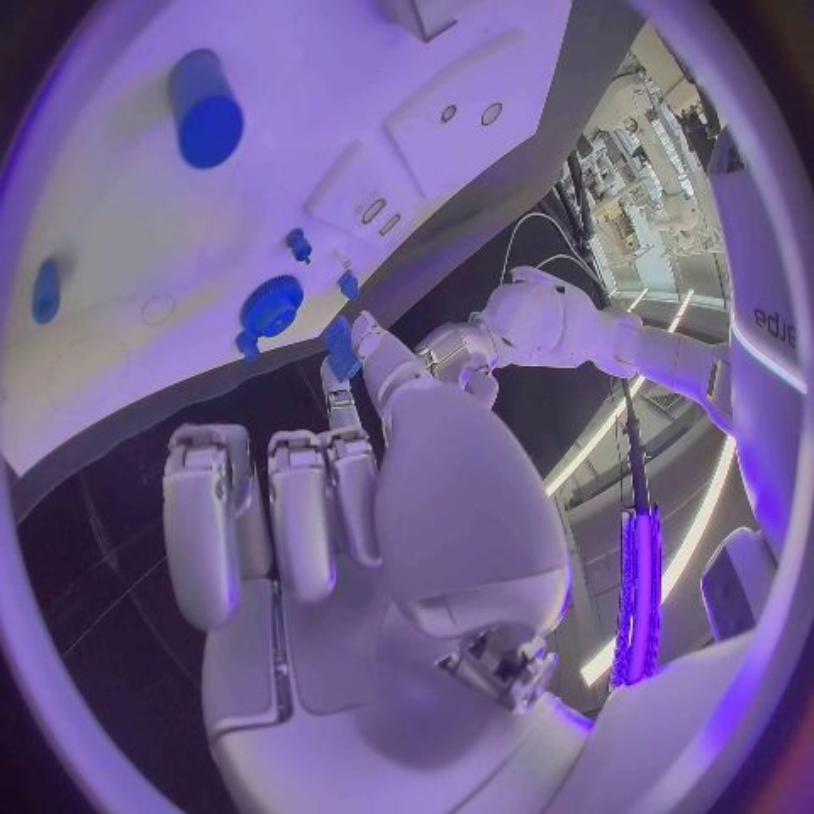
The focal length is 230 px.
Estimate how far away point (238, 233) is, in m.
0.099
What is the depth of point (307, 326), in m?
0.300
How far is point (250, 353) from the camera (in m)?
0.191
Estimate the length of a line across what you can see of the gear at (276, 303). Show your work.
Real span: about 5.9 cm
Edges: (246, 334), (297, 282)
Span in the image = sqrt((297 - 246)^2 + (334 - 282)^2) = 73 px
